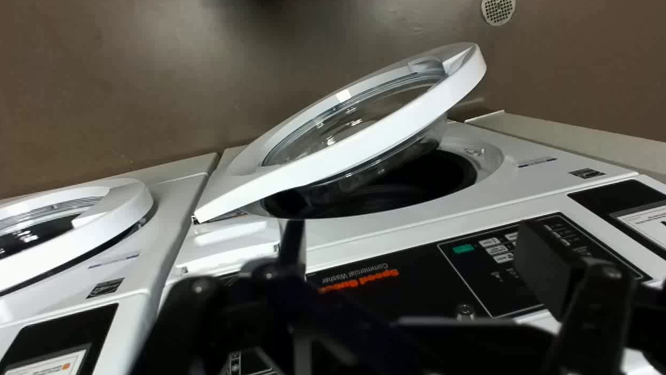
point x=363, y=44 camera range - 123.1 centimeters
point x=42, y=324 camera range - 45.4 centimeters
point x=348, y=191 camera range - 73.7 centimeters
